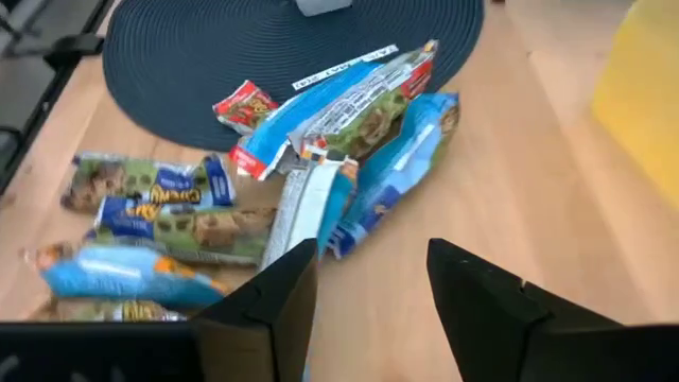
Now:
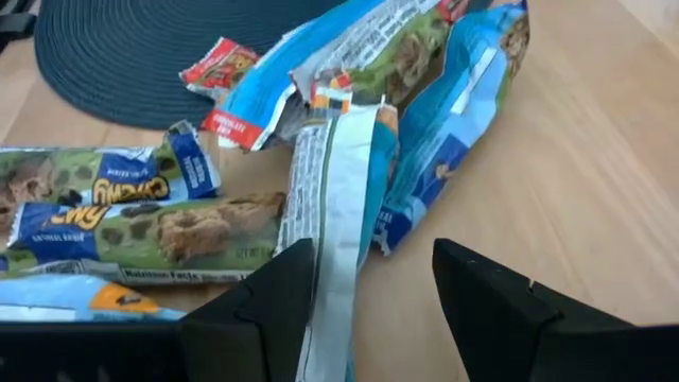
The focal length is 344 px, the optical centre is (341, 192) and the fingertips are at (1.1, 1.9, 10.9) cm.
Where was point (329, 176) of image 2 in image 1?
[301, 205]
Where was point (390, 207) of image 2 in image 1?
[344, 228]
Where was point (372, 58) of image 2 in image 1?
[347, 124]
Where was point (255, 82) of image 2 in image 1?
[265, 131]
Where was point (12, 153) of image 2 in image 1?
[96, 160]
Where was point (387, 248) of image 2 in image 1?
[339, 255]
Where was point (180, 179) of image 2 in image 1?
[209, 191]
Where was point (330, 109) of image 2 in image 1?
[311, 160]
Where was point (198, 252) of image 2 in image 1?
[217, 243]
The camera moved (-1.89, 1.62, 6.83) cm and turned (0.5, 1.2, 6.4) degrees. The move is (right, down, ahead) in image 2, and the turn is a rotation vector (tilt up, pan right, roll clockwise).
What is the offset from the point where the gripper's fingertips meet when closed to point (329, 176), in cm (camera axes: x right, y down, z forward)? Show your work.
Same point in image 1: (301, 205)
Lens distortion: small
Without the rotation = (301, 205) rotated by (-0.5, -1.2, -6.4) degrees = (296, 213)
Shift in y = 213 - 176 = 37 px
Pixels from centre = 213 - 192 = 21 px
Depth = (focal length * move down - pixels from centre * move ahead) / shift = (344 * 1.62 - 21 * 6.83) / 37 = (557.28 - 143.43) / 37 = 413.85 / 37 = 11.2 cm
Right of the camera = (x - centre x) * depth / focal length = (329 - 341) * 11.2 / 344 = -0.4 cm
Down from the camera = (y - centre y) * depth / focal length = (176 - 192) * 11.2 / 344 = -0.5 cm
Offset = (right, down, depth) - fingertips = (-0.4, -0.5, 11.2) - (1.1, 1.9, 10.9) = (-1.5, -2.4, 0.3) cm
Between the fingers? no
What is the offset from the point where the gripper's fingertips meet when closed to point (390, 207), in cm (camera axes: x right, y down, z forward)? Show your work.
Same point in image 1: (344, 228)
Lens distortion: small
Without the rotation = (344, 228) rotated by (-0.5, -1.2, -6.4) degrees = (341, 231)
Shift in x = 341 - 390 = -49 px
Pixels from centre = 341 - 341 = 0 px
Depth = (focal length * move right - pixels from centre * move ahead) / shift = (344 * (-1.89) - 0 * 6.83) / (-49) = (-650.16 - 0) / (-49) = -650.16 / (-49) = 13.3 cm
Right of the camera = (x - centre x) * depth / focal length = (390 - 341) * 13.3 / 344 = 1.9 cm
Down from the camera = (y - centre y) * depth / focal length = (207 - 192) * 13.3 / 344 = 0.6 cm
Offset = (right, down, depth) - fingertips = (1.9, 0.6, 13.3) - (1.1, 1.9, 10.9) = (0.8, -1.3, 2.4) cm
Between the fingers? no
